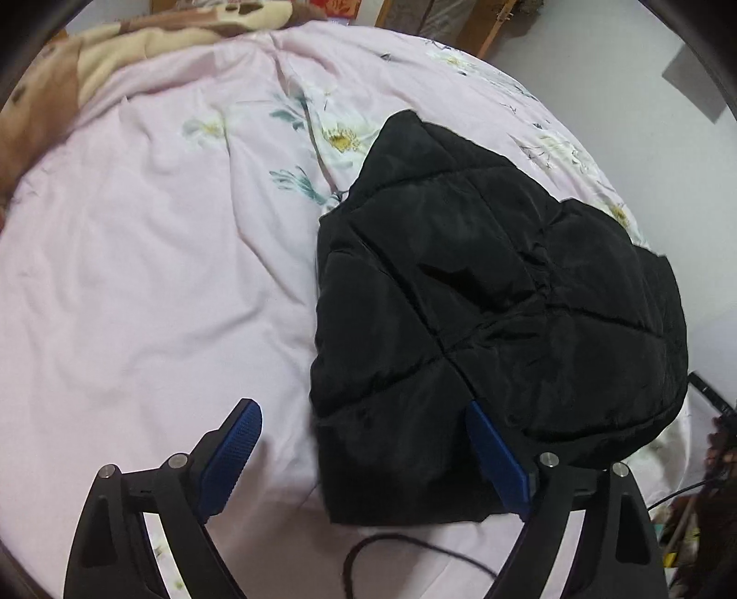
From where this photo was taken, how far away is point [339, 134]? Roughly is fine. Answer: 27 cm
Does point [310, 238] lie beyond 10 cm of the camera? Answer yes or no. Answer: yes
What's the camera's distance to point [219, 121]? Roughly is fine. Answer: 24 cm
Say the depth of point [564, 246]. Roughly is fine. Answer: 16 cm
